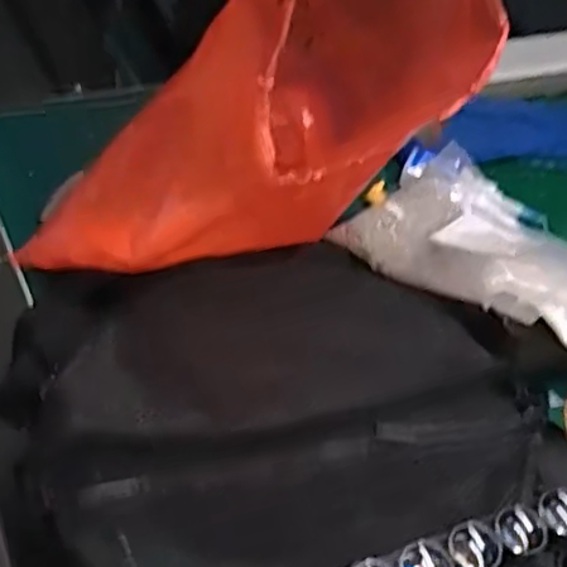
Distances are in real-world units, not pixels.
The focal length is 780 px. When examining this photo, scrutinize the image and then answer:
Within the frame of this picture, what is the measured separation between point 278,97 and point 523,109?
1.108 ft

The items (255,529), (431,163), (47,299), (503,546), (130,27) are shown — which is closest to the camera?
(503,546)

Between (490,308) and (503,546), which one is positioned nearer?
(503,546)

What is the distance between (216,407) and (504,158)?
402 millimetres

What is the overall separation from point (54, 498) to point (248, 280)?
0.555 feet

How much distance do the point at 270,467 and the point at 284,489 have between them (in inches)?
0.60

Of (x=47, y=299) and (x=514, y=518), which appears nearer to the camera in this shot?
(x=514, y=518)

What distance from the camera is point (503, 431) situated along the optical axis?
1.461ft

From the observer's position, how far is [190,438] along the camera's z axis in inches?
16.81

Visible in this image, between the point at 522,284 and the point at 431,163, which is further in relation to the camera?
the point at 431,163

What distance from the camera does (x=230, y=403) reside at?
43.5cm

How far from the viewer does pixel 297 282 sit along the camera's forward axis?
48.1 centimetres

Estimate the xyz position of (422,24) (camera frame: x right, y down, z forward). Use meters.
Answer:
(0.085, -0.152, 0.507)

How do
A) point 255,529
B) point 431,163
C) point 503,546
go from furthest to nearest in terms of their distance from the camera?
point 431,163 → point 255,529 → point 503,546

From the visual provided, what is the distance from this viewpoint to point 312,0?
49.1 cm

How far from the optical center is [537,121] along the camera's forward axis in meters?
0.80

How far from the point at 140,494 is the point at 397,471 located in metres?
0.14

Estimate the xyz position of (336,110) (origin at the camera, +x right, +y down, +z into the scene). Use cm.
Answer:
(3.8, -11.6, 57.1)

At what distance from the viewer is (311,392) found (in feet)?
1.46

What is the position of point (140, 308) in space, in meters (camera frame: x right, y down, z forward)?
(-0.084, 0.017, 0.470)

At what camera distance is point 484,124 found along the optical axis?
28.74 inches

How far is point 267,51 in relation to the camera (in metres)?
0.36

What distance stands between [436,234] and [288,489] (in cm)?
26.0
